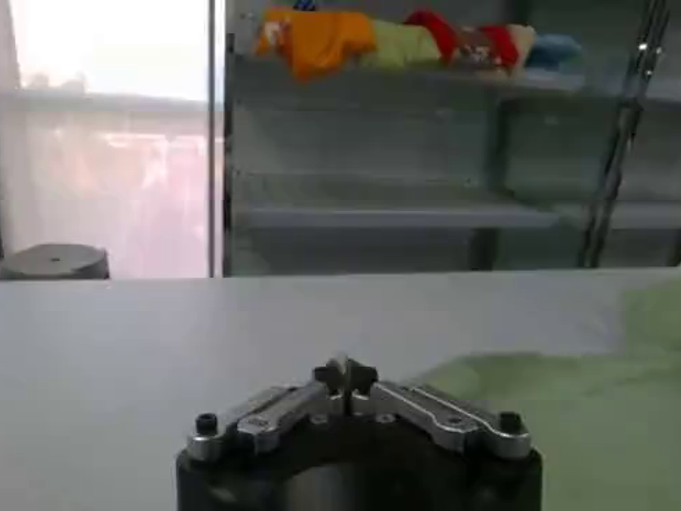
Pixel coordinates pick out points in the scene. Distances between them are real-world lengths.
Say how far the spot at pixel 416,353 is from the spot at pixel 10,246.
~156.3 cm
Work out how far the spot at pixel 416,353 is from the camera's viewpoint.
~39.1 cm
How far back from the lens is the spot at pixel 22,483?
~22.3 cm
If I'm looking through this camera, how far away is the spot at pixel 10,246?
~144.1 cm
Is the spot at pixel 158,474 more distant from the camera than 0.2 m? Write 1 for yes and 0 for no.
1
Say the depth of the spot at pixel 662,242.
~193.6 cm
